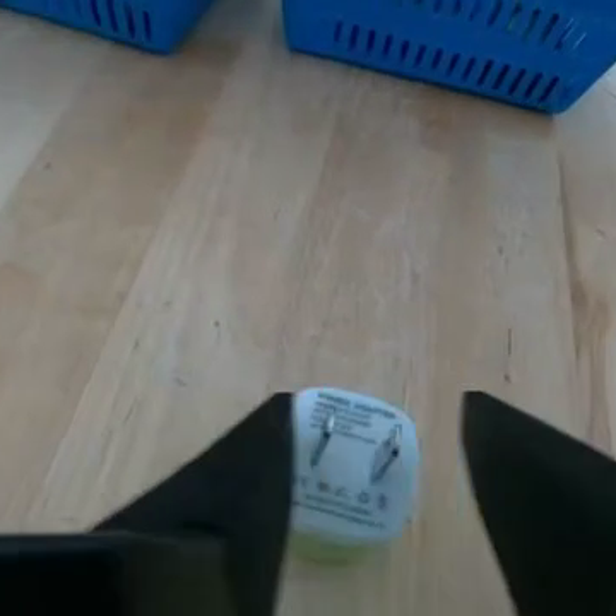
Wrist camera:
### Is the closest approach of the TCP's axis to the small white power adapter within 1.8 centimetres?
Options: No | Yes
Yes

